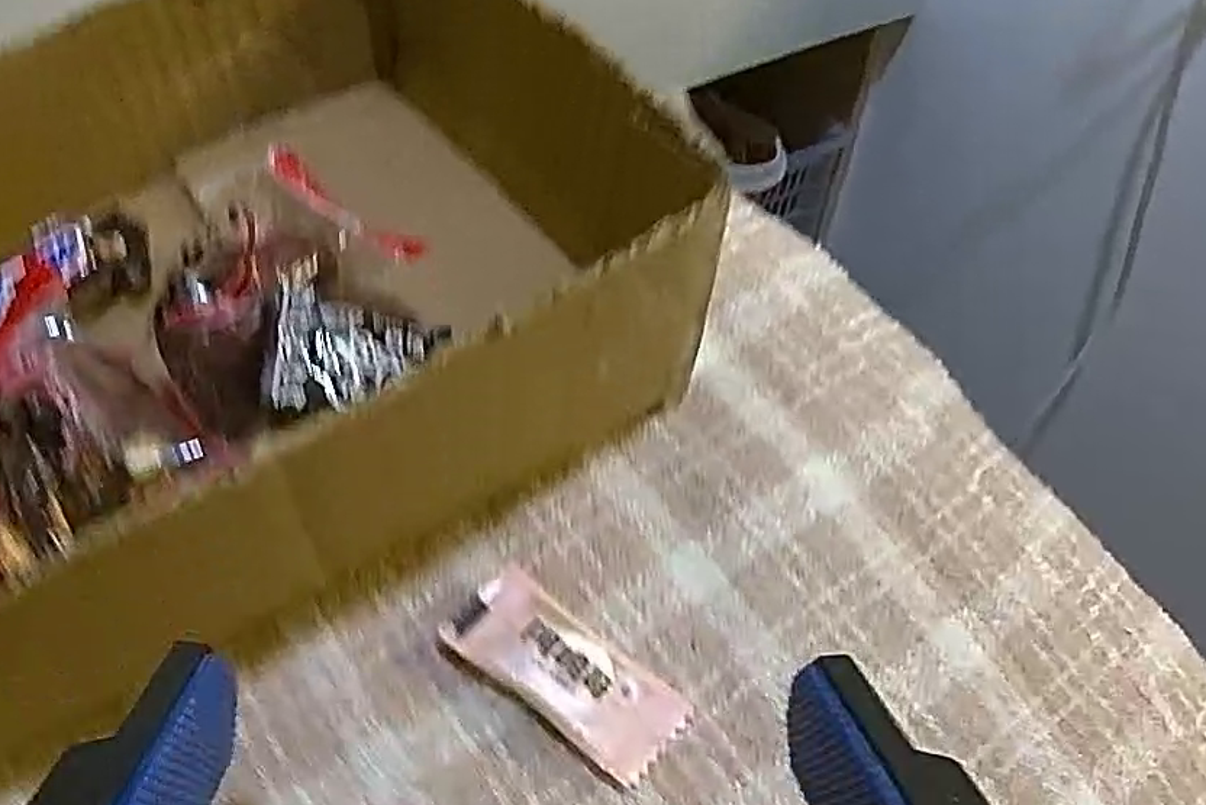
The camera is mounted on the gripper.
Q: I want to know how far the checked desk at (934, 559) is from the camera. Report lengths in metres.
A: 0.185 metres
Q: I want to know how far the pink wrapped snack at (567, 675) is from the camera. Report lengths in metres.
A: 0.169 metres
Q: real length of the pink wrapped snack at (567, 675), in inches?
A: 1.9 inches
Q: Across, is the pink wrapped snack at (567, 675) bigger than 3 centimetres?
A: no
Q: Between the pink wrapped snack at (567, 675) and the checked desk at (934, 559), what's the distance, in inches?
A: 3.5 inches
